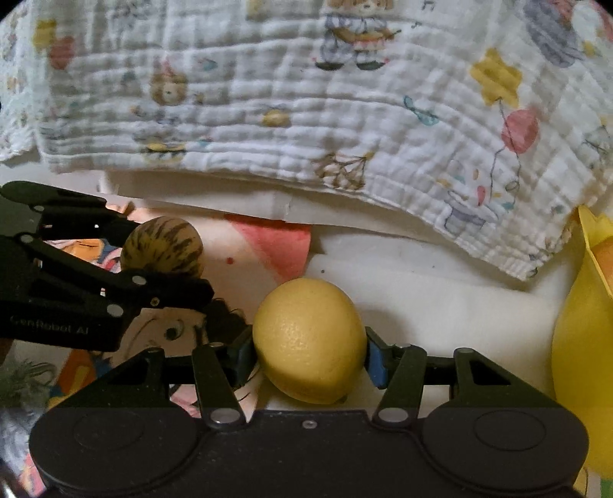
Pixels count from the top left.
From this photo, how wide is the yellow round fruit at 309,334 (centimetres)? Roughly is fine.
5 cm
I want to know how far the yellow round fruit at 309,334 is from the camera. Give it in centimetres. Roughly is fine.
11 cm
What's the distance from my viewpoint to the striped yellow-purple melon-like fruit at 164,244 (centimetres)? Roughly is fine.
14 cm
